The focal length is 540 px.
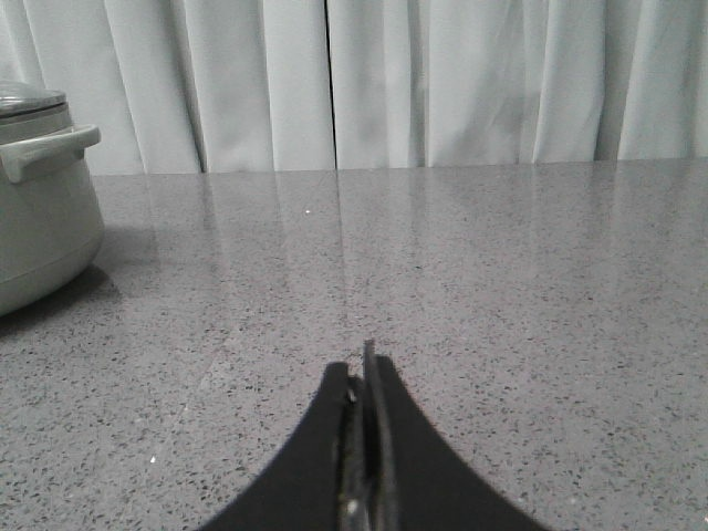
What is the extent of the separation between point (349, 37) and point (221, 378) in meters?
0.535

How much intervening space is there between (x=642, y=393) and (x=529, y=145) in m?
0.520

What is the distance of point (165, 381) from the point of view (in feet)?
0.997

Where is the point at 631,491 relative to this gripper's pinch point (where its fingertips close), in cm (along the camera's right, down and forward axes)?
(10.8, 6.2, 10.0)

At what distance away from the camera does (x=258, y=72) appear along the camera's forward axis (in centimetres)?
74.7

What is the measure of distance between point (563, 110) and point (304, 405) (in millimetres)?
588

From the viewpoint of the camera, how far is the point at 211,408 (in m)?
0.280

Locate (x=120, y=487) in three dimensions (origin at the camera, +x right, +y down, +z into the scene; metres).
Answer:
(-0.098, 0.099, 0.233)

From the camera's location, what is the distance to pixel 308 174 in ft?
2.503

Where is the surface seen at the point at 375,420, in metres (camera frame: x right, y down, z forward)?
(0.004, 0.027, 0.089)

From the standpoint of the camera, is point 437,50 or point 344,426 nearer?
point 344,426

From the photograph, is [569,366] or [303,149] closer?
[569,366]

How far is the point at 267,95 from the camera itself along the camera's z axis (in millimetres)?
760

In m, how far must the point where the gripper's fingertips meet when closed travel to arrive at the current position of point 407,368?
0.192

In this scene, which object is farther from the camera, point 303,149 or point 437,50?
point 303,149

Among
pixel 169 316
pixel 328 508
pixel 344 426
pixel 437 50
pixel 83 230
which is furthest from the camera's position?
pixel 437 50

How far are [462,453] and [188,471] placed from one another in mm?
120

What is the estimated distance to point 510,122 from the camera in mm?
728

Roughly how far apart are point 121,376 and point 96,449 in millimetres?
61

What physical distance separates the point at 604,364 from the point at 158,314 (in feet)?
0.933

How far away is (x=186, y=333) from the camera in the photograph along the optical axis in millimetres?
354

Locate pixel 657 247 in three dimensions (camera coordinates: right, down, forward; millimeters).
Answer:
(251, -4, 449)

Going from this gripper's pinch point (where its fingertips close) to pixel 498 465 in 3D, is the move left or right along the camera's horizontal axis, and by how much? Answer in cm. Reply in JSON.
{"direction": "right", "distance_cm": 6.0}

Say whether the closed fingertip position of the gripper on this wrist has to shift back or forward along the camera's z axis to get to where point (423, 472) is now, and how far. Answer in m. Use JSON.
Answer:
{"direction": "back", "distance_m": 0.044}

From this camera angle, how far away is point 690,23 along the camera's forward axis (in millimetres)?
661

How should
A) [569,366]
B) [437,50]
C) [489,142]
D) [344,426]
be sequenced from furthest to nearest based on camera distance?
1. [489,142]
2. [437,50]
3. [569,366]
4. [344,426]

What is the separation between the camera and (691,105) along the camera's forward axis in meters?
0.703
